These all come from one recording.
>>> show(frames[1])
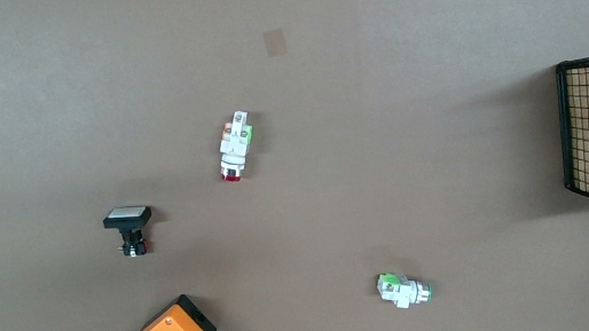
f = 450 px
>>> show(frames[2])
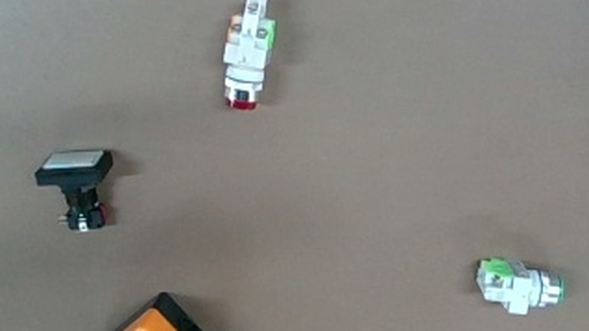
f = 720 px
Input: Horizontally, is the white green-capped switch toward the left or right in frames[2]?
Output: right
